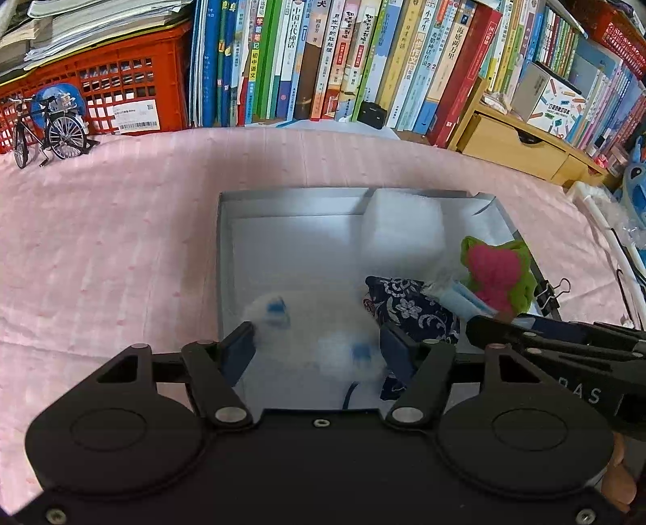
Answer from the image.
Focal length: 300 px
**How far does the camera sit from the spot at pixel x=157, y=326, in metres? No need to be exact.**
About 0.19 metres from the camera.

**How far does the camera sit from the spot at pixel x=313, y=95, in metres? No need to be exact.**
About 0.36 metres from the camera.

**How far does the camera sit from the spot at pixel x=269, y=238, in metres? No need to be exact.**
About 0.25 metres from the camera.

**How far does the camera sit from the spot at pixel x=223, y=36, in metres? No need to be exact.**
About 0.25 metres from the camera.

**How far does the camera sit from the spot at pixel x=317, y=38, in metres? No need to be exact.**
About 0.29 metres from the camera.

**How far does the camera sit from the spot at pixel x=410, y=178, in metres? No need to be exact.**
About 0.34 metres from the camera.

